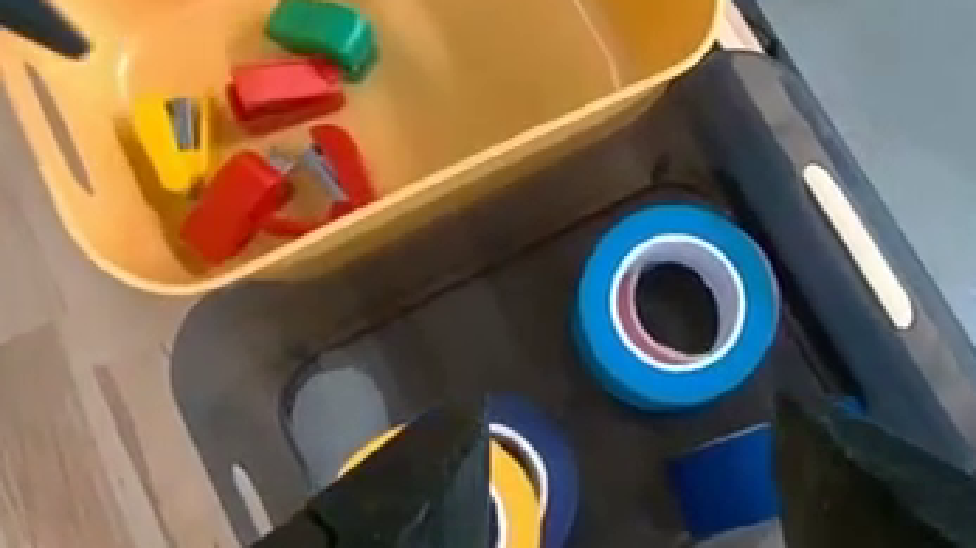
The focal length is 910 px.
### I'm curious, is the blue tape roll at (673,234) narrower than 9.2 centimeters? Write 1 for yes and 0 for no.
1

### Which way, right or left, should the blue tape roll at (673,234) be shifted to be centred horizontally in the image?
Left

